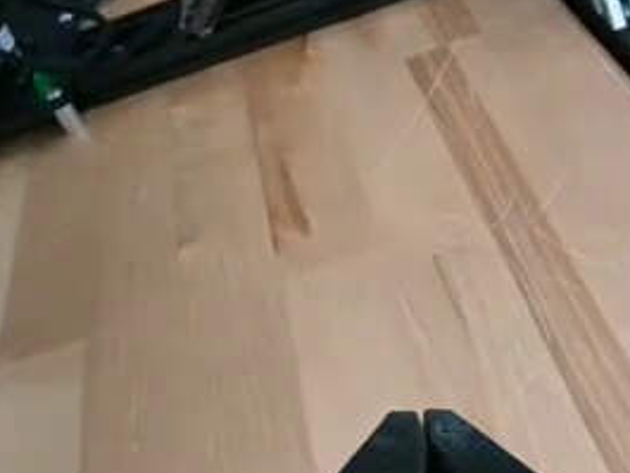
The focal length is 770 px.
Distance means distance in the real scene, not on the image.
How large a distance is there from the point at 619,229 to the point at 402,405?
0.390 feet

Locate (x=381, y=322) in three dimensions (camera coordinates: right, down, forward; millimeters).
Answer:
(28, 36, 317)

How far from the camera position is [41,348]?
1.187 feet

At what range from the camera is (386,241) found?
35.1 cm

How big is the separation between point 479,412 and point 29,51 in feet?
1.241

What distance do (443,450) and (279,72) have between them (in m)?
0.413

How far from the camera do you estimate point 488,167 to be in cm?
36.8

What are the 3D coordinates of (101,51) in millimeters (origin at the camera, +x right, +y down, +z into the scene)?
(-138, -118, 511)

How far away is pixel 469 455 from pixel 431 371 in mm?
209

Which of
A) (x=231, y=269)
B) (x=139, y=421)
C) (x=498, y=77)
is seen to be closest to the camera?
(x=139, y=421)

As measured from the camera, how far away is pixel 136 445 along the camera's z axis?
1.000 ft

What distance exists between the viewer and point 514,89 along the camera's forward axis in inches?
15.98

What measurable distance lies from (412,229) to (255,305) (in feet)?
0.258

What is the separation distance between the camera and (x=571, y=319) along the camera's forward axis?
29.1 centimetres

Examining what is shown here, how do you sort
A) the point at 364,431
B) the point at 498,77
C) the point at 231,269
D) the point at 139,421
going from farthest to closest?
the point at 498,77 > the point at 231,269 > the point at 139,421 > the point at 364,431

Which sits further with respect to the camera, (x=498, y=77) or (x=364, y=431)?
(x=498, y=77)

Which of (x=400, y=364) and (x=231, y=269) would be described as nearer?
(x=400, y=364)

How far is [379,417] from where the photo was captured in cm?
28.3

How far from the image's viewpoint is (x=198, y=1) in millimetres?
484

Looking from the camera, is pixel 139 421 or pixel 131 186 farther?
pixel 131 186

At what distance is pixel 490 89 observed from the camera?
0.412 meters

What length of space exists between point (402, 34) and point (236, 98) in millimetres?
107

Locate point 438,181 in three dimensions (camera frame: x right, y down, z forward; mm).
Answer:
(59, -25, 369)
